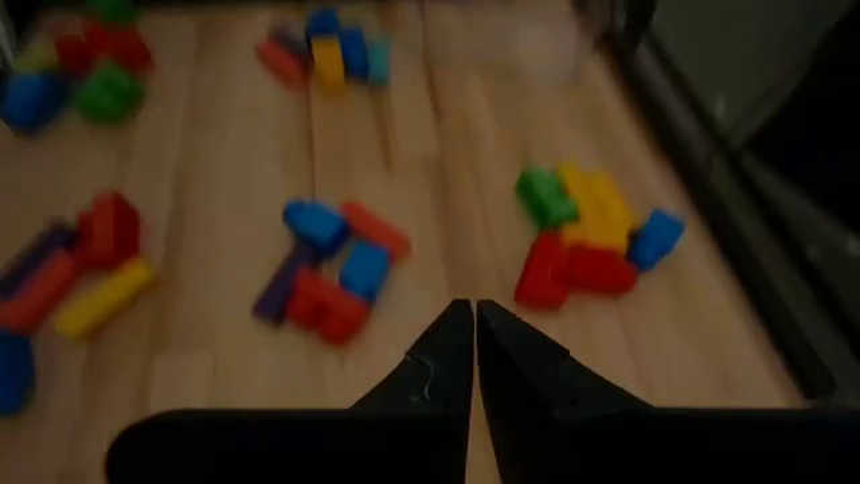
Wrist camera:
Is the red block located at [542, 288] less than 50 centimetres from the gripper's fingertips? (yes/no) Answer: Yes.
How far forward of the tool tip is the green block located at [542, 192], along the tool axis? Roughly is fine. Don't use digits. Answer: Thirty-one centimetres.
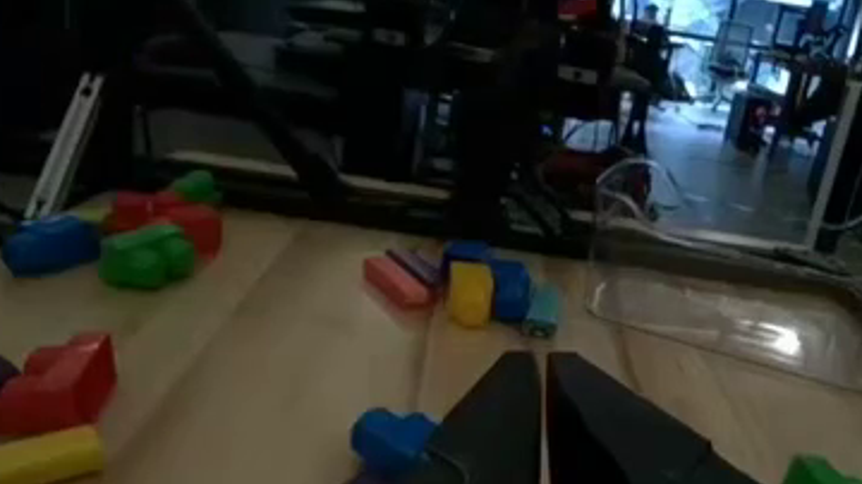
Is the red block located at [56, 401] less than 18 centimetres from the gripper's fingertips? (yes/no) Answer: No.
